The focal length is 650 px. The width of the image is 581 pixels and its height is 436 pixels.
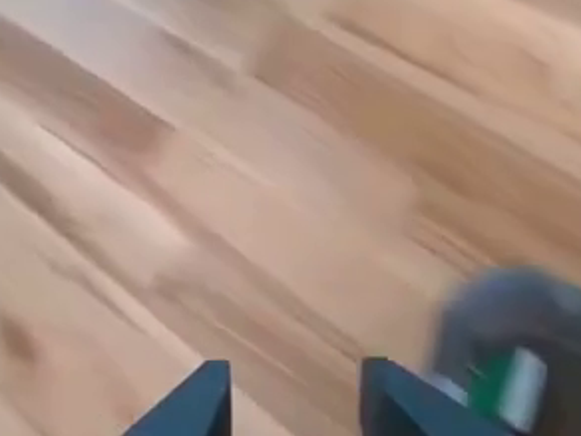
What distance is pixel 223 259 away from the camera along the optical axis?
32.9 centimetres

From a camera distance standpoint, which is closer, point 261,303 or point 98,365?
point 261,303

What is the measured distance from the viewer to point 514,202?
0.290 metres

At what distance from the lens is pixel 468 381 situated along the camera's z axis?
0.892 feet

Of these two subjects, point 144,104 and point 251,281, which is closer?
point 251,281

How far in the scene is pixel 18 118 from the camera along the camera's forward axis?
401 millimetres

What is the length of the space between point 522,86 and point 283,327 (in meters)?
0.153

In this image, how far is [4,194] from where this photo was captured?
0.390m

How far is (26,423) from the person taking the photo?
0.345 meters

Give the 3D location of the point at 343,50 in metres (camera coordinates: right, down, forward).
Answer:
(0.026, -0.083, 0.337)

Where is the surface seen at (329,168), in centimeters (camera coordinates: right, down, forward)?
(1.8, -2.4, 32.3)

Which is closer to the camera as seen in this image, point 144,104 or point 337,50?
point 337,50

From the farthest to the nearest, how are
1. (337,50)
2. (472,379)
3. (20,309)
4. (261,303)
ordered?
1. (20,309)
2. (337,50)
3. (261,303)
4. (472,379)

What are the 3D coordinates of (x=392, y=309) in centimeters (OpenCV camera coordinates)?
(4.6, 4.2, 29.5)

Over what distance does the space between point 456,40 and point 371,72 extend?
0.136ft

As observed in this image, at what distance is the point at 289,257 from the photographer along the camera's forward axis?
0.318 meters

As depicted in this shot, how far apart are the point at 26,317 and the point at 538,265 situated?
27.2cm

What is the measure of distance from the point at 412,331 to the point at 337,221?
0.063 metres

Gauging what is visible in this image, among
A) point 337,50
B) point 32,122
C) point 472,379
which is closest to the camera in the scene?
point 472,379

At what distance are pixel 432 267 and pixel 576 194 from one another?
0.216 feet

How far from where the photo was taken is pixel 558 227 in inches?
11.09

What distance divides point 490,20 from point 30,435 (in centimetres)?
31.8

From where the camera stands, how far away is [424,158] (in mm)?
308
